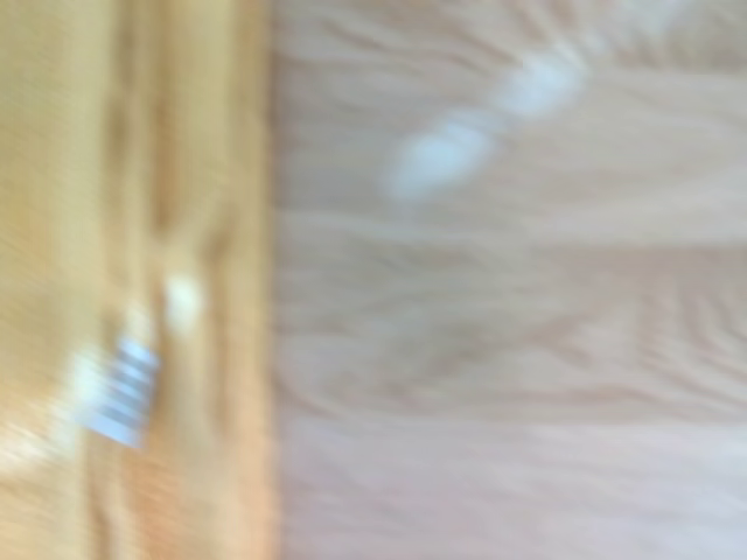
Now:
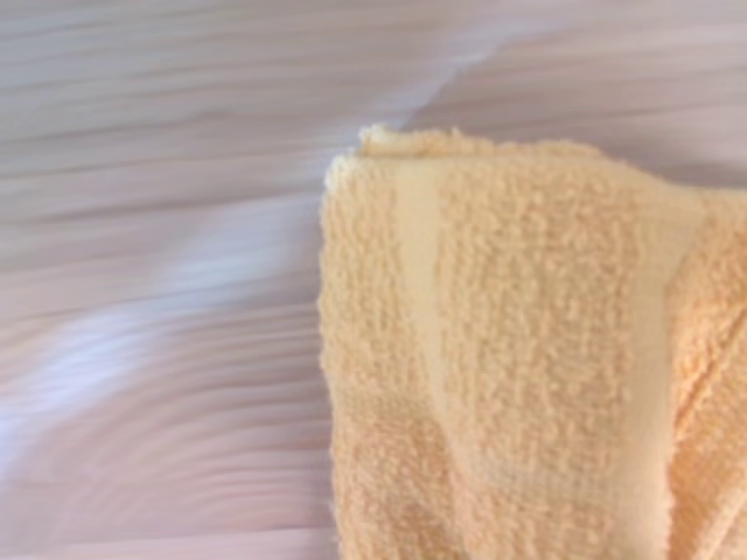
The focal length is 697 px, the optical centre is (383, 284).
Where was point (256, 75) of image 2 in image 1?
out of view
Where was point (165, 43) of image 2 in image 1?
out of view
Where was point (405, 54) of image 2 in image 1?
out of view
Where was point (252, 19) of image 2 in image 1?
out of view
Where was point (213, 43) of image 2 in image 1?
out of view
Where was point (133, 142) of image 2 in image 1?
out of view
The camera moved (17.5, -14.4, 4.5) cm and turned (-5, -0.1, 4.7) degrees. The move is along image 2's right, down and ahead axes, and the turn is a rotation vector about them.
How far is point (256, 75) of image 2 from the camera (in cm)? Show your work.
Same point in image 1: out of view, so can't triangulate
Depth ≈ 15.0 cm
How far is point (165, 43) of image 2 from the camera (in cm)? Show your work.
Same point in image 1: out of view, so can't triangulate
Depth ≈ 14.9 cm
